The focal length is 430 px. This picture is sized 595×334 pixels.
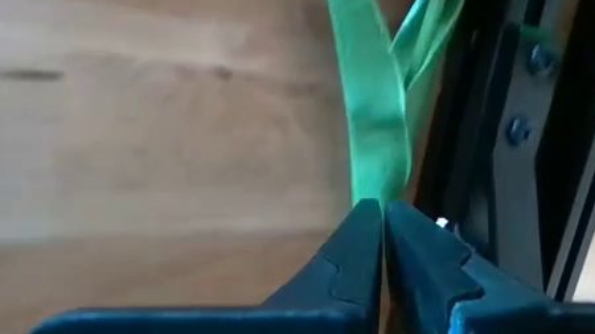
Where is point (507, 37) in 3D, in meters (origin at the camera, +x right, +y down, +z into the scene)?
(0.061, -0.037, 0.117)

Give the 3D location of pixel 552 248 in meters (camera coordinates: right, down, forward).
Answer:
(0.090, 0.029, 0.144)

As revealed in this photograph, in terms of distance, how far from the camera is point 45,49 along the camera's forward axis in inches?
3.83

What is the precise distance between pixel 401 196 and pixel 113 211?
7.8 cm

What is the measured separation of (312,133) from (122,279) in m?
0.06

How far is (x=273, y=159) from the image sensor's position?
4.93 inches

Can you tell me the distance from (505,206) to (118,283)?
0.11m

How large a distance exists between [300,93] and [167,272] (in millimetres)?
62

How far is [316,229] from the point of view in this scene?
138mm

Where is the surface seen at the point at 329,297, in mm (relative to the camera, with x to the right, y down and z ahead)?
(5, 18, 61)

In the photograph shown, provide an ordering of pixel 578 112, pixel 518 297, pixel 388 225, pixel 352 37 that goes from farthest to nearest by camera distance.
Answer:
pixel 578 112 → pixel 352 37 → pixel 388 225 → pixel 518 297

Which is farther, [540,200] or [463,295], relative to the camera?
[540,200]

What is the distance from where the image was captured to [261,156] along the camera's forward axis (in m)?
0.12

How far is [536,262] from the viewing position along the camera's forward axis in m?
0.13

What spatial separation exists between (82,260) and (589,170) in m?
0.16

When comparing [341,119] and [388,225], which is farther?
[341,119]

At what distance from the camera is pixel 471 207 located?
0.424 feet

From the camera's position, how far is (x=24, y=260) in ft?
0.36

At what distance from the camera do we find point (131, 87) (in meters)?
0.11

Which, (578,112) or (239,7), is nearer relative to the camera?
(239,7)

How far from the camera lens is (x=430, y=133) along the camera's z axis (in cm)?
13.7

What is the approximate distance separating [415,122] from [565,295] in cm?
9.2

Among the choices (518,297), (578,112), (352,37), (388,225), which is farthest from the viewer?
(578,112)
